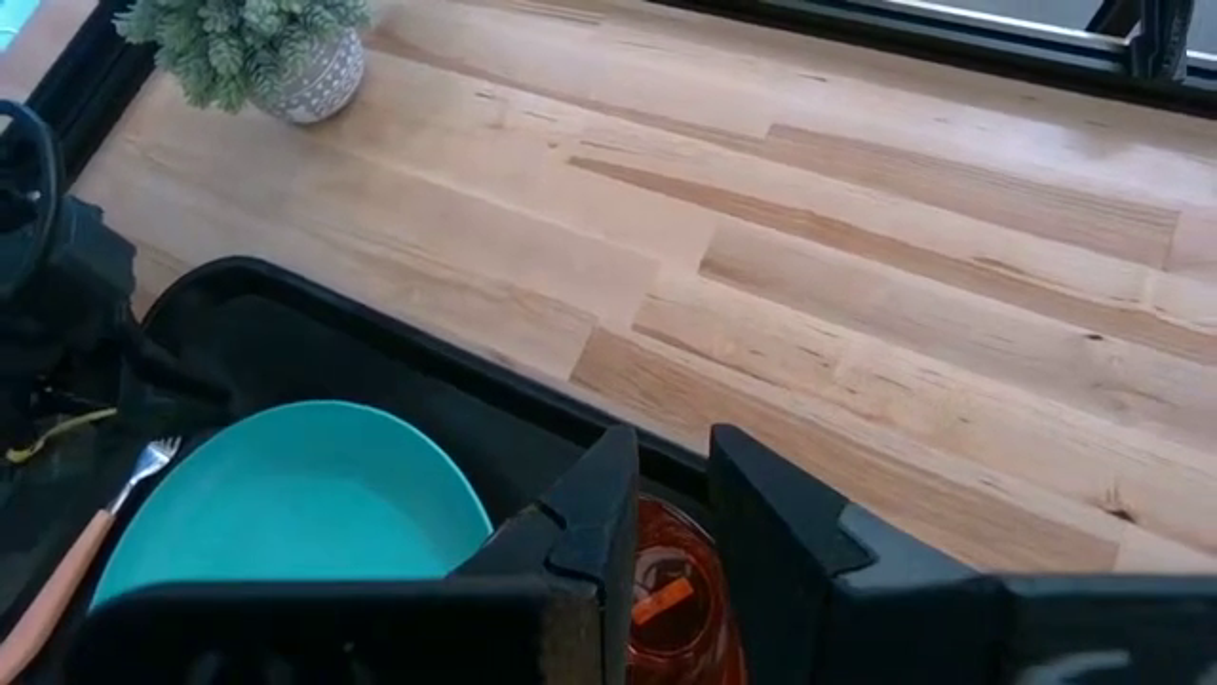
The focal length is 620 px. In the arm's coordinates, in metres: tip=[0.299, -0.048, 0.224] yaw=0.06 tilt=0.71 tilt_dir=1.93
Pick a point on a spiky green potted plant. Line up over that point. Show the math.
Spiky green potted plant: pixel (269, 54)
Where the gripper would land: (749, 513)
Offset right in the picture ~ -0.276 m
Offset up in the picture ~ 0.274 m
Picture right, in the arm's axes = (cos(yaw), sin(yaw)) = (cos(0.06), sin(0.06)) = (0.998, 0.060)
Picture up, in the arm's axes = (-sin(yaw), cos(yaw)) = (-0.060, 0.998)
Move = offset right * picture right + offset up * picture up = -0.276 * (0.998, 0.060) + 0.274 * (-0.060, 0.998) = (-0.292, 0.257) m
Goal = tip + move = (0.299, -0.048) + (-0.292, 0.257) = (0.007, 0.209) m
Length of the move = sqrt((-0.292)**2 + 0.257**2) = 0.389 m
Already lined up (within 0.02 m)? 0.389 >= 0.02, so no
